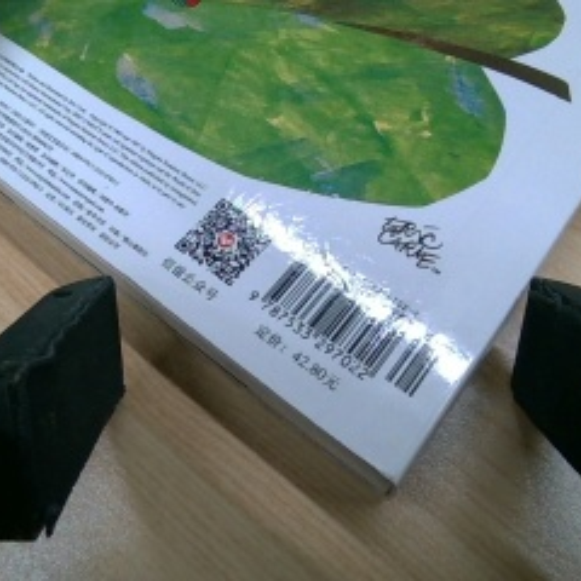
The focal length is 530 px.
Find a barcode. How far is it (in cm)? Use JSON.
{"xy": [364, 332], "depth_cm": 9.5}
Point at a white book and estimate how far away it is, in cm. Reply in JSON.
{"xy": [318, 165], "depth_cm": 11.1}
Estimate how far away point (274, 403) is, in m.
0.10
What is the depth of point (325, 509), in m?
0.09
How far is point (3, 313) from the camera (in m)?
0.11
